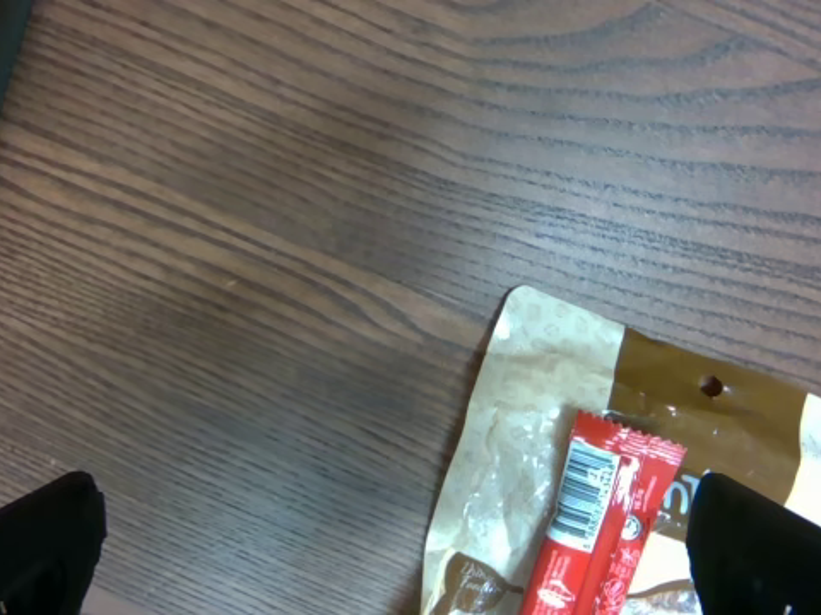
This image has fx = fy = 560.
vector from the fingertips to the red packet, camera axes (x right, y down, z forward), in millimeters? (73, 13, 77)
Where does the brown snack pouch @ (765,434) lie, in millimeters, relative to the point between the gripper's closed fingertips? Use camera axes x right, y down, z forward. (130, 10, 94)
